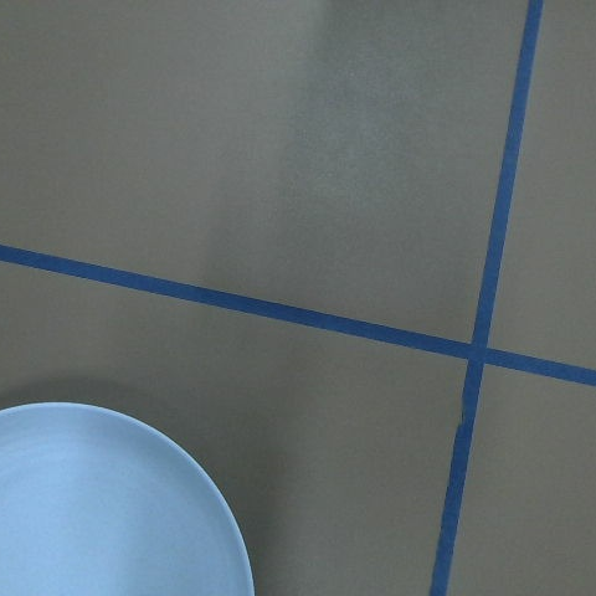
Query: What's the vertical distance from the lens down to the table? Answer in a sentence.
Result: It's 0.365 metres up.
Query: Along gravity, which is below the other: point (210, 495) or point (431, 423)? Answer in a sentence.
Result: It's point (431, 423).
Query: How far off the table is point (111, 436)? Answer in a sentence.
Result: It's 0.017 metres up.
